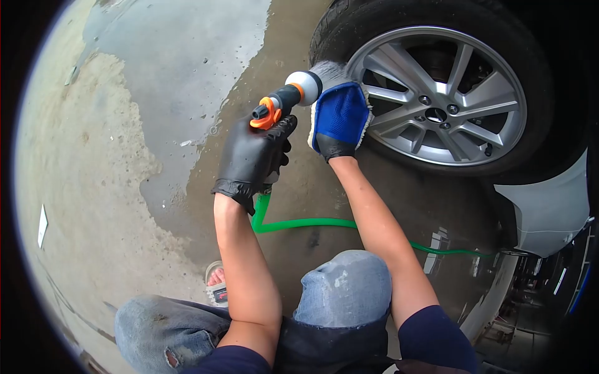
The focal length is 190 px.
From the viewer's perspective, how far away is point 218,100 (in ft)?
1.644

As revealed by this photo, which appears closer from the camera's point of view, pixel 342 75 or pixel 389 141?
pixel 342 75

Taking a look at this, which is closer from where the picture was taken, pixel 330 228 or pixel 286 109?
pixel 286 109

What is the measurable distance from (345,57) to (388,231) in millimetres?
349

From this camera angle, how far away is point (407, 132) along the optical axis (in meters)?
0.521

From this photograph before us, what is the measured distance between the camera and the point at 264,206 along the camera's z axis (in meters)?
0.312

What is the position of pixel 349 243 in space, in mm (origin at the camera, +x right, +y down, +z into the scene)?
(138, 241, 617)

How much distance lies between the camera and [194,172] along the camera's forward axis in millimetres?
479

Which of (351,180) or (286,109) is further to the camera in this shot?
(351,180)

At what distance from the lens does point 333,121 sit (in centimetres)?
42.7

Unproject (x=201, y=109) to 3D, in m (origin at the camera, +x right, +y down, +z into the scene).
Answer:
(-0.323, -0.192, 0.488)

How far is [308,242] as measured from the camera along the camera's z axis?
1.884 feet

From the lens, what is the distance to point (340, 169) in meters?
0.432

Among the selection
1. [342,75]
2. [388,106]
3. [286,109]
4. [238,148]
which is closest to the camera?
[238,148]

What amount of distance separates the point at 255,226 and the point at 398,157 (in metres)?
0.534

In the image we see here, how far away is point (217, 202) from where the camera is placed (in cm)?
20.4

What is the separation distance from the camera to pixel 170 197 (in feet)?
1.473

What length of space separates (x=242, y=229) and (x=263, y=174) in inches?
2.91

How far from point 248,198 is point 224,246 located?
2.86 inches

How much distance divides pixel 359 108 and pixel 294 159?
10.08 inches

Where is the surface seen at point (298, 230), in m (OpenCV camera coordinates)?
(-0.031, 0.173, 0.566)

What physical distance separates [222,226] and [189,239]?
0.383m

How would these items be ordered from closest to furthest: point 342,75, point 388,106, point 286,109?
point 286,109 < point 342,75 < point 388,106
